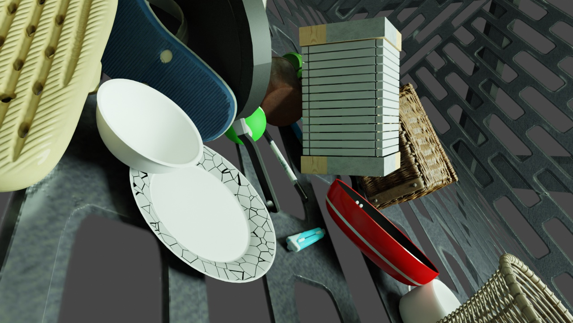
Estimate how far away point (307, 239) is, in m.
0.560
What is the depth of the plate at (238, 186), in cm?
44.5
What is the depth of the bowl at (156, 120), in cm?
39.5
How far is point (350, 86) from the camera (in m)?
0.660
